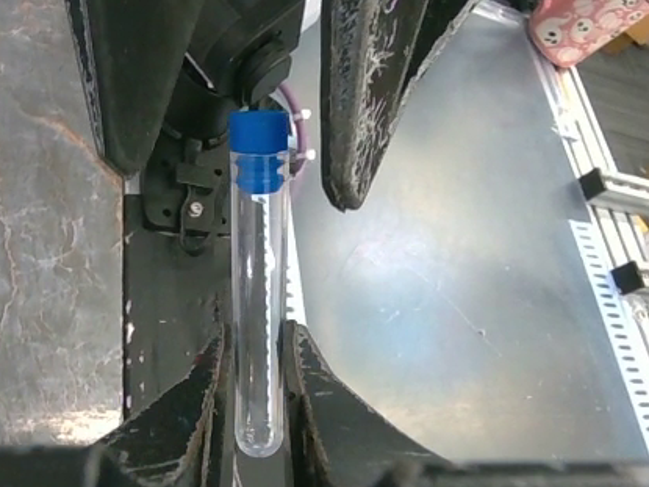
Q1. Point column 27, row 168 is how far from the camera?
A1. 0.377 m

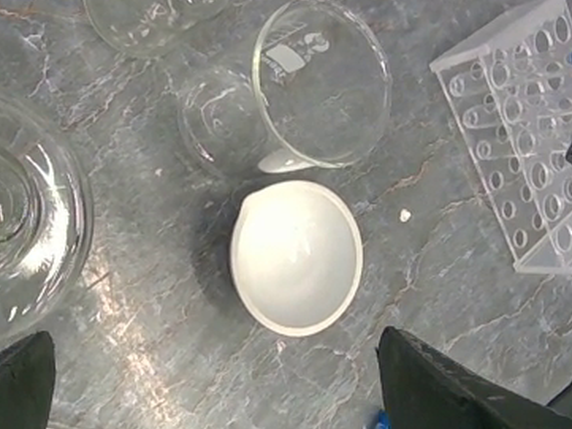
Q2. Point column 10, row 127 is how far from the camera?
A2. 0.175 m

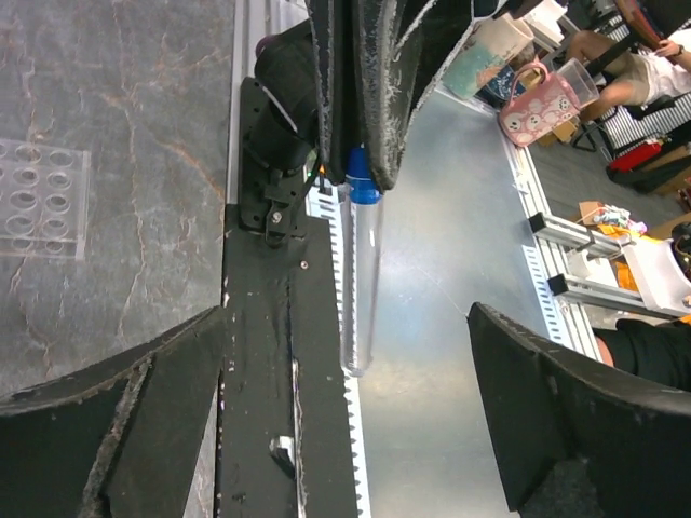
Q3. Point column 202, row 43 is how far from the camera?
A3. 0.476 m

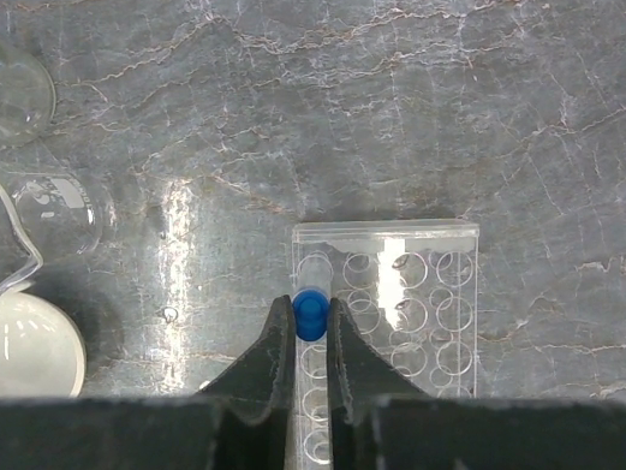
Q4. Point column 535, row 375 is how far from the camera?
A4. 0.224 m

